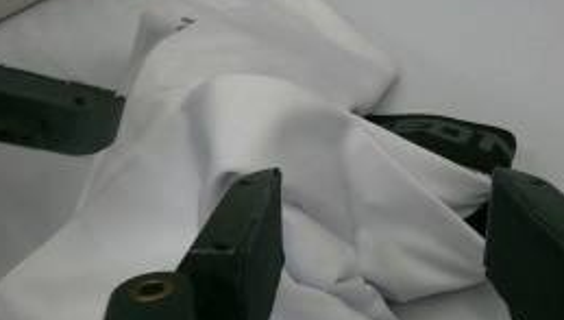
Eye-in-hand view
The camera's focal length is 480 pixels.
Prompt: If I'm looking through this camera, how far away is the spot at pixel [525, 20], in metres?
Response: ~0.226 metres

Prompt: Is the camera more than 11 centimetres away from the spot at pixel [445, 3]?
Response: Yes

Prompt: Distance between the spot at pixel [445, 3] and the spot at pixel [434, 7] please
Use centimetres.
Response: ~0.7 centimetres

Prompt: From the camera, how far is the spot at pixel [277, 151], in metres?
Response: ~0.126 metres

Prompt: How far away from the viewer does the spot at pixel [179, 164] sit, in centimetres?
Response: ~14.4 centimetres

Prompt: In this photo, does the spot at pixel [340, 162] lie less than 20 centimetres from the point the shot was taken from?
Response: Yes

